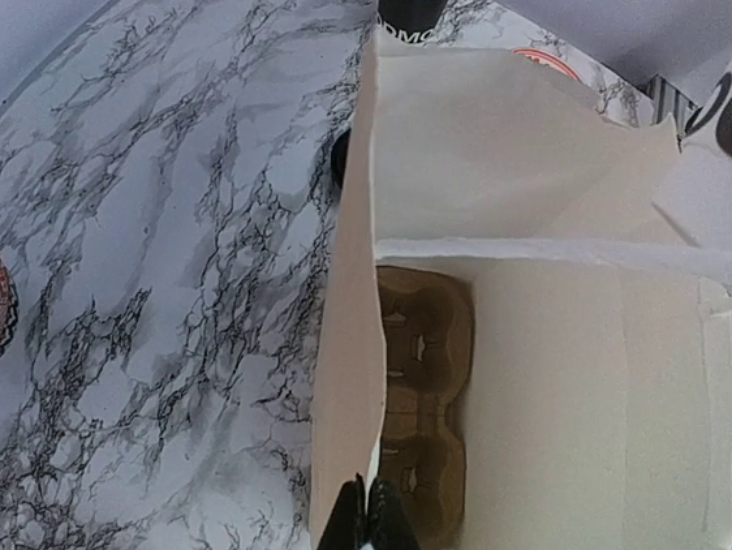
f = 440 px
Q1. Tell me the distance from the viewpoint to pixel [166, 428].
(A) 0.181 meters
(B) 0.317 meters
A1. B

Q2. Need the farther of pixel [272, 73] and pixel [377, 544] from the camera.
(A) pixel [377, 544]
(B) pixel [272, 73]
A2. B

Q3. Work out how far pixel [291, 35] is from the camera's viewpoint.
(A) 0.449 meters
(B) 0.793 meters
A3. A

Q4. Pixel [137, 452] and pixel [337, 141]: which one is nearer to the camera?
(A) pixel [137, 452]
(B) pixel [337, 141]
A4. A

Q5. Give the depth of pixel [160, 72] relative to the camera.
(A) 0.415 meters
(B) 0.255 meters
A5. A

